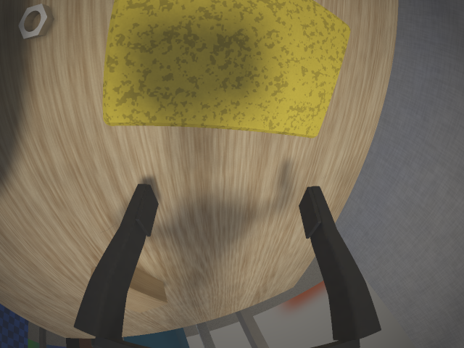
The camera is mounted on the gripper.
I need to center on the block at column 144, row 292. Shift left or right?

For alignment with the block at column 144, row 292, the direction of travel is left.

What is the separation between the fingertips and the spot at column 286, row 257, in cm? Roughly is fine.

From the end effector fingertips to the spot at column 286, row 257 it is 22 centimeters.

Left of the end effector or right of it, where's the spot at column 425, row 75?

The spot at column 425, row 75 is positioned to the gripper's right.

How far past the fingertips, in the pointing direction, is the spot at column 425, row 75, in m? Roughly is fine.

The forward offset of the spot at column 425, row 75 from the gripper's fingertips along the tool axis is 0.21 meters.

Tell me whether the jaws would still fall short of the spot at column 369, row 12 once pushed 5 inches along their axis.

No.

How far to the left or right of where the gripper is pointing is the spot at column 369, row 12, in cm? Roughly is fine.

Seen from the wrist camera, the spot at column 369, row 12 is offset from the fingertips by 12 centimeters to the right.

